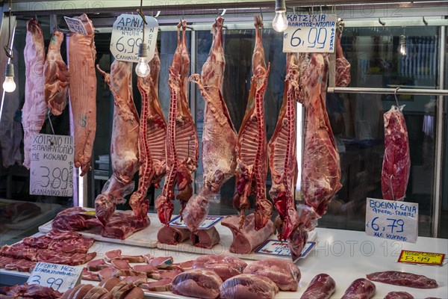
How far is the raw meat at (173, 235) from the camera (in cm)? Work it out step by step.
Opposite edges: (157, 233), (188, 238)
True size ≈ 24.7 cm
Apparent size = √((188 − 157)² + (238 − 233)²) = 31 px
Focal length ≈ 630 px
Distance = focal length × true size ÷ apparent size = 630 × 24.7 ÷ 31 = 502.0 cm
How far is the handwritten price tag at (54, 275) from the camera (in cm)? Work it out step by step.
Opposite edges: (29, 275), (80, 280)
True size ≈ 32.9 cm
Apparent size = √((80 − 29)² + (280 − 275)²) = 51 px
Distance = focal length × true size ÷ apparent size = 630 × 32.9 ÷ 51 = 406.4 cm
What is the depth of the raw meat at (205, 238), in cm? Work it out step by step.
Opposite edges: (189, 238), (220, 238)
True size ≈ 22.8 cm
Apparent size = 220 − 189 = 31 px
Distance = focal length × true size ÷ apparent size = 630 × 22.8 ÷ 31 = 463.4 cm
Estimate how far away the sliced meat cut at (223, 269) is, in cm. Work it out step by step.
Opposite edges: (200, 256), (240, 273)
True size ≈ 29.2 cm
Apparent size = √((240 − 200)² + (273 − 256)²) = 43 px
Distance = focal length × true size ÷ apparent size = 630 × 29.2 ÷ 43 = 427.8 cm
